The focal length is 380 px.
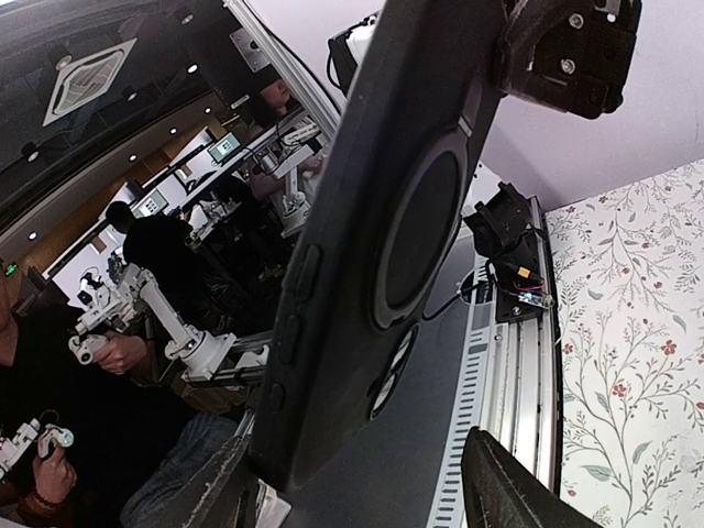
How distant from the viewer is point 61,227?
344.1 centimetres

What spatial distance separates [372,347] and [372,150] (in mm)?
51

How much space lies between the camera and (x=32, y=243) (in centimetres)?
315.0

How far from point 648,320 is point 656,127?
40.7cm

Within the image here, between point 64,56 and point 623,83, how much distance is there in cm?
356.5

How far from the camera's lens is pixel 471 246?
27.19 inches

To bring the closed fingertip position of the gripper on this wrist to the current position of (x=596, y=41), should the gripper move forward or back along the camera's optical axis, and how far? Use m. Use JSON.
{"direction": "forward", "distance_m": 0.026}

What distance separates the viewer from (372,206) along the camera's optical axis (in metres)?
0.067

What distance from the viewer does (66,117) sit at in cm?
293.5

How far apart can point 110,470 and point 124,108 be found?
442.5cm

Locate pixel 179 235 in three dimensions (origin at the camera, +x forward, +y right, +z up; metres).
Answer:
(2.815, -1.408, 0.213)

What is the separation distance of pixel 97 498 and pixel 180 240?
244.1 centimetres

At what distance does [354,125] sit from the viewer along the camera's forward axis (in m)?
0.063

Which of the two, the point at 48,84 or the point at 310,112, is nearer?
the point at 310,112

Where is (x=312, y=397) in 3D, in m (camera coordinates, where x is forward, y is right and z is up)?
(0.074, -0.008, -0.028)

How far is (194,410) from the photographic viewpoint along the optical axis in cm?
93.4

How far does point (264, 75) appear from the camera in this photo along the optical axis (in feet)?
2.575

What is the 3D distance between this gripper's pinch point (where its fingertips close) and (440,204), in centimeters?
7.1

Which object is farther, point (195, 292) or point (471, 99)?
point (195, 292)

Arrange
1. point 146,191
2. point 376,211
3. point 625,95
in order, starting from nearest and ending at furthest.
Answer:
point 376,211 → point 625,95 → point 146,191

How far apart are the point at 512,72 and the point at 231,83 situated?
0.814 m

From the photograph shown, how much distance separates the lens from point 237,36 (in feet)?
2.387

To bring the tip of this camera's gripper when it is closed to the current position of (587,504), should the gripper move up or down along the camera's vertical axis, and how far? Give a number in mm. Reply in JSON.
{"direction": "down", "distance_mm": 171}

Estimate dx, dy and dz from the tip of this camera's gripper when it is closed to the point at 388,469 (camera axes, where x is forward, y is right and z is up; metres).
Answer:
(0.326, 0.042, -0.206)

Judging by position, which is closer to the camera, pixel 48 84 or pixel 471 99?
pixel 471 99

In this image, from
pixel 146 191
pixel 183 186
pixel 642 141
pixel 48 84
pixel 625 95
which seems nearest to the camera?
pixel 625 95

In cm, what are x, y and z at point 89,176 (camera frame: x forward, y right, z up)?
(375.0, -325.2, 105.5)
